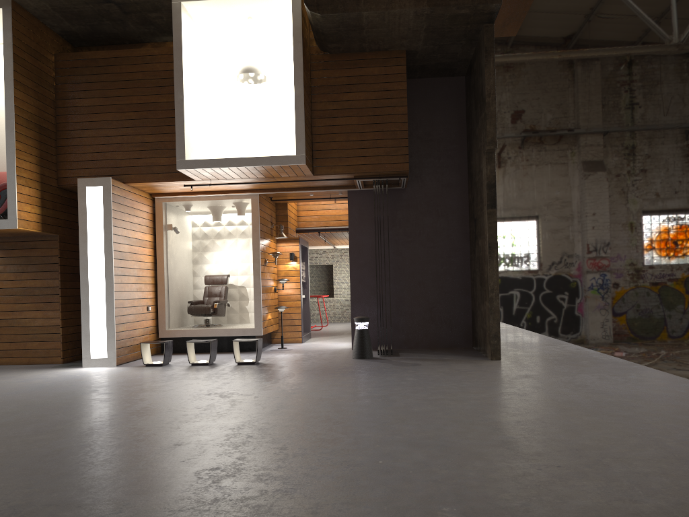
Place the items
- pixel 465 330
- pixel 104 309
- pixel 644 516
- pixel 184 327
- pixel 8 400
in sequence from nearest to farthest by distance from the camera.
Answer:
pixel 644 516, pixel 8 400, pixel 104 309, pixel 465 330, pixel 184 327

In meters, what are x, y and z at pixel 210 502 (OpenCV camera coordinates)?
(-0.74, 1.19, 3.30)

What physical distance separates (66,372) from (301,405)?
493 centimetres

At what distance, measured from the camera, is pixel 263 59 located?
35.4 feet

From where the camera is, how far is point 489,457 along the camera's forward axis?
4.01m

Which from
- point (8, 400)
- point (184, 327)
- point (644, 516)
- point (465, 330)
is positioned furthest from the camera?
point (184, 327)

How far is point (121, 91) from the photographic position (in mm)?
10180

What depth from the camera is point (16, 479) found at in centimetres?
381

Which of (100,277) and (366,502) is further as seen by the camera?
(100,277)

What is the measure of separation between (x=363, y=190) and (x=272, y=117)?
2.13 meters

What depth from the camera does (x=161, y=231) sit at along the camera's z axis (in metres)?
11.4

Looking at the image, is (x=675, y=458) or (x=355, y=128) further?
(x=355, y=128)

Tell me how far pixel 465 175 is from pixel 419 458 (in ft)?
26.3

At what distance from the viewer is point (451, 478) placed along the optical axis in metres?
3.60

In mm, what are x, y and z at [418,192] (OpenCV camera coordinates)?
(1399, -1808, 11214)

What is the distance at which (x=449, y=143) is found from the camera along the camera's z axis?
11.2 metres

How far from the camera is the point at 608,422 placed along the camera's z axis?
4918mm

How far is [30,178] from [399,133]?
597 centimetres

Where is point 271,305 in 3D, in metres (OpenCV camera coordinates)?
(-1.50, 0.35, 12.26)

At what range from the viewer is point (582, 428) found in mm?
4739

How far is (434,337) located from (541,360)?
8.36ft

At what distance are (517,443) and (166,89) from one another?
848 centimetres

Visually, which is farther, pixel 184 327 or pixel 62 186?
pixel 184 327
